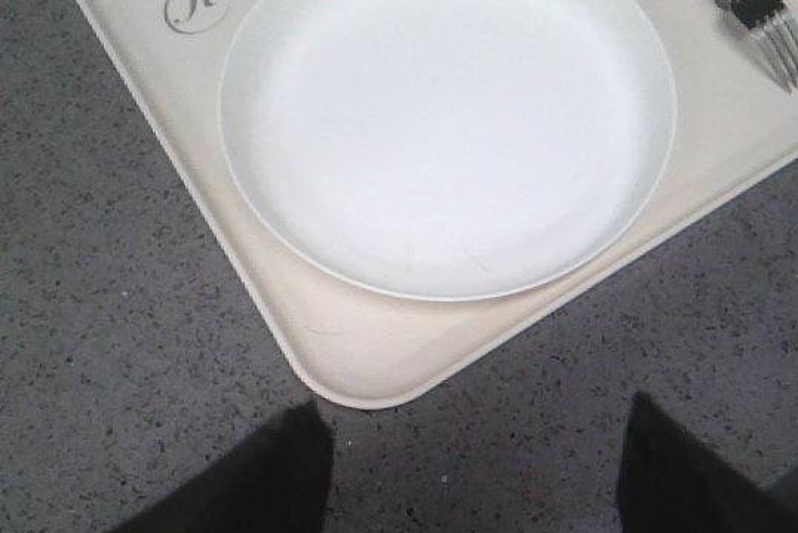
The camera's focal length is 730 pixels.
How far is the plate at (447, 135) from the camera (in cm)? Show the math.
Physical span ≈ 18.2 cm
Edges: (221, 136), (672, 136)
Apparent span = 672 − 221 = 451 px
Distance = focal length × physical span / apparent span = 730 × 18.2 / 451 = 29.5 cm
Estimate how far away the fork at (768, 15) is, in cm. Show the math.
Physical span ≈ 2.1 cm
Edges: (749, 30), (784, 3)
Apparent span = √((784 − 749)² + (30 − 3)²) = 44 px
Distance = focal length × physical span / apparent span = 730 × 2.1 / 44 = 34.8 cm
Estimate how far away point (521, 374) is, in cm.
27.4
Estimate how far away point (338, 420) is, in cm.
26.6
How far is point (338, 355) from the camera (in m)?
0.274
